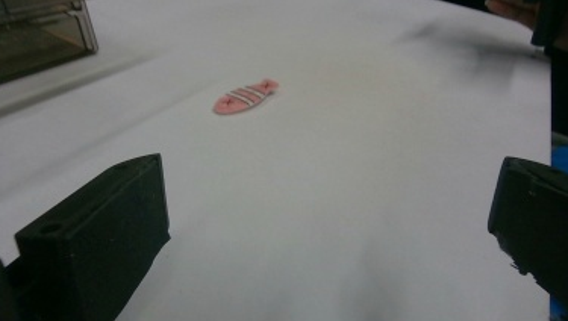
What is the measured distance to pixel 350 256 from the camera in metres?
0.164

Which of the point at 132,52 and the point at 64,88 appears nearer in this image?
the point at 64,88

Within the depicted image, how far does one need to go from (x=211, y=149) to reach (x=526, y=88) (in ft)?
1.077

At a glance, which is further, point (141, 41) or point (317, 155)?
point (141, 41)

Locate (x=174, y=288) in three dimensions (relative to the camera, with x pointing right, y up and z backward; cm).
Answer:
(-4.7, -5.5, -14.5)

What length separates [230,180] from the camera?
7.65 inches

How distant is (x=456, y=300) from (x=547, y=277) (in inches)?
4.14

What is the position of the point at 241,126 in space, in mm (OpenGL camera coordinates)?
(-30, 24, -234)

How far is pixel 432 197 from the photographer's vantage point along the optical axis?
200mm

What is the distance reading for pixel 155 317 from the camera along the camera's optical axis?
0.135 meters

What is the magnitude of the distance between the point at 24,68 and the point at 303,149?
21.5 cm

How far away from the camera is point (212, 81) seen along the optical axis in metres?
0.277

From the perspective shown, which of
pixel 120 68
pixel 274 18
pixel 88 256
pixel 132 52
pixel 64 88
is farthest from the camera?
pixel 274 18

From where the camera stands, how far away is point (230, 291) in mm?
146

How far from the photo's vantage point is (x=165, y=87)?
262mm

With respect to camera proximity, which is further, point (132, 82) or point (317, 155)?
point (132, 82)

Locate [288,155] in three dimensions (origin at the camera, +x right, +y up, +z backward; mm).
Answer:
(3, 4, -216)

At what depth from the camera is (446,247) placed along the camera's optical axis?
174 millimetres

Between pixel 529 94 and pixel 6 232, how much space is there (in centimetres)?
42.1

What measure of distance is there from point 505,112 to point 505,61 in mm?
132

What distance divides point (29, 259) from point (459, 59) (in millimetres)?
415

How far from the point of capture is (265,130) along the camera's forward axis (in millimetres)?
233

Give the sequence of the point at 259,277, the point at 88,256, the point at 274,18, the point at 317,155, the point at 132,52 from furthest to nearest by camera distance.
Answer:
1. the point at 274,18
2. the point at 132,52
3. the point at 317,155
4. the point at 259,277
5. the point at 88,256
